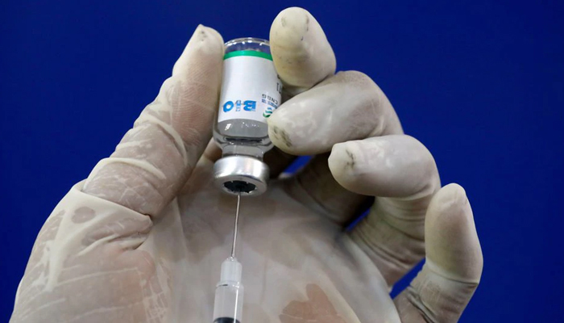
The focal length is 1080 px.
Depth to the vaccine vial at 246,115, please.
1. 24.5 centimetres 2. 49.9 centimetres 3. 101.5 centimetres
1.
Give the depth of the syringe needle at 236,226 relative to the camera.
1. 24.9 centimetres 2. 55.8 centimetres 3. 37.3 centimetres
1.
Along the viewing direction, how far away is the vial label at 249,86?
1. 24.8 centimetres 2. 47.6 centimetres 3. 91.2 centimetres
1.
